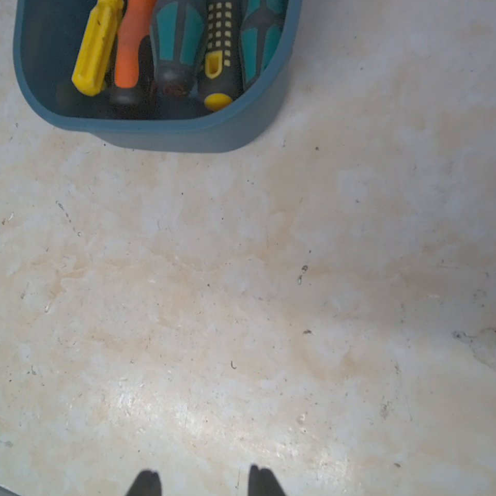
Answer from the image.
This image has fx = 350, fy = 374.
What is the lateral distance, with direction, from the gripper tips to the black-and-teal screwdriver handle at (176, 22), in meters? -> It comes to 0.017 meters left.
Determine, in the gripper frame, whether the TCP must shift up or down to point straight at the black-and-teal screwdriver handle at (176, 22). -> You'd move up.
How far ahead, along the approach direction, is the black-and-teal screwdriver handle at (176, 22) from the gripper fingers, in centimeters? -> 15.5 centimeters from the fingertips.
